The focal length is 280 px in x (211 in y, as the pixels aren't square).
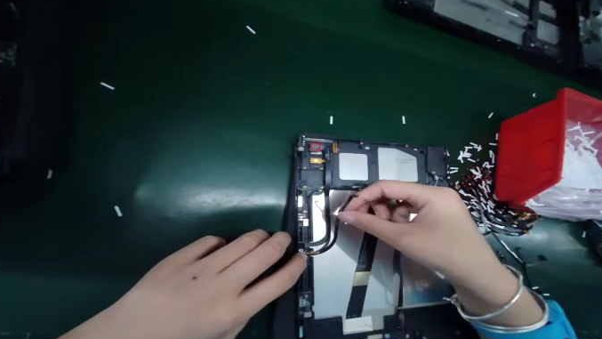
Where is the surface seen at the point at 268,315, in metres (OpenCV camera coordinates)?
(-0.026, 0.154, 0.202)

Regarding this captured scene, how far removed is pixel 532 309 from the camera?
0.16 m

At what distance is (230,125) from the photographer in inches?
10.04

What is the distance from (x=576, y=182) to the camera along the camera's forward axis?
0.25m

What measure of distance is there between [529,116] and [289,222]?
27.2cm

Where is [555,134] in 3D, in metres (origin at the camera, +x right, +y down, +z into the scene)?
(0.225, -0.040, 0.240)

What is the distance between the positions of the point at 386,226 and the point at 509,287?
0.307 feet

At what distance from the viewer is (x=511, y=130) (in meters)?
0.29

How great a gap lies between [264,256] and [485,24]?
1.357 ft

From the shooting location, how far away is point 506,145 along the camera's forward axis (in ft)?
0.96

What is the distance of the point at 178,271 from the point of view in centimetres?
15.6

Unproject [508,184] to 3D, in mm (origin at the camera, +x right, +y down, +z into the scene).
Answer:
(213, 20, 272)

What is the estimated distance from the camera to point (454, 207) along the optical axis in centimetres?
17.1

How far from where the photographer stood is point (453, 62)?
0.32 metres

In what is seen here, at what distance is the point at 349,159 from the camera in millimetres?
245
